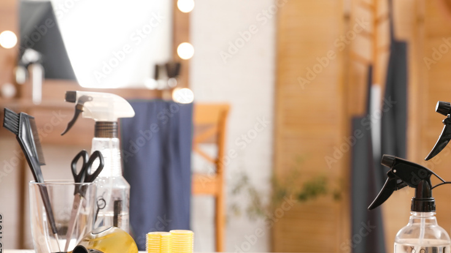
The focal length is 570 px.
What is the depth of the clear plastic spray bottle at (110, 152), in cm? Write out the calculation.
Opposite edges: (99, 92), (94, 229)
Actual span across the view ≈ 20.0 cm
Apparent span = √((99 - 94)² + (229 - 92)²) = 137 px
Distance from the camera = focal length · actual span / apparent span = 570 · 20.0 / 137 = 83.2 cm
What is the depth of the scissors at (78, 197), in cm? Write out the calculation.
Opposite edges: (104, 160), (64, 251)
Actual span across the view ≈ 13.7 cm
Apparent span = √((104 - 64)² + (251 - 160)²) = 99 px
Distance from the camera = focal length · actual span / apparent span = 570 · 13.7 / 99 = 78.9 cm
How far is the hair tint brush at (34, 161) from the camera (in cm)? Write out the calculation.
Opposite edges: (3, 120), (60, 247)
Actual span across the view ≈ 18.1 cm
Apparent span = √((60 - 3)² + (247 - 120)²) = 139 px
Distance from the camera = focal length · actual span / apparent span = 570 · 18.1 / 139 = 74.2 cm
